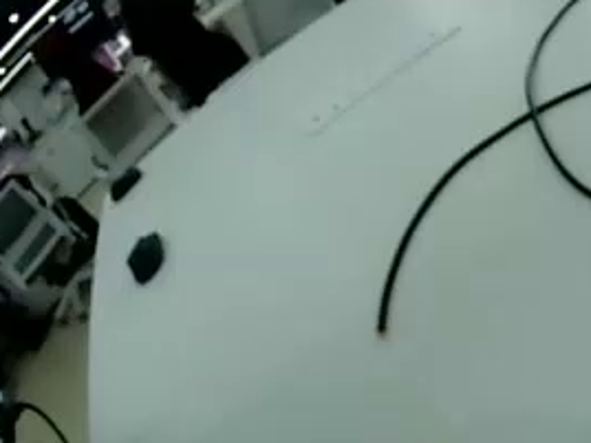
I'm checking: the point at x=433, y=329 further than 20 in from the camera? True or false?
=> False.
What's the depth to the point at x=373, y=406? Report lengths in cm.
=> Roughly 29.3 cm.
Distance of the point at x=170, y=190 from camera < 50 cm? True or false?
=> False.
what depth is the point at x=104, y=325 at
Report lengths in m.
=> Roughly 0.448 m.
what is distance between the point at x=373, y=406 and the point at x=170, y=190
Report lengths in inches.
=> Roughly 19.9 in.
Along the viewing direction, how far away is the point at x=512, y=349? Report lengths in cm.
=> Roughly 30.0 cm.
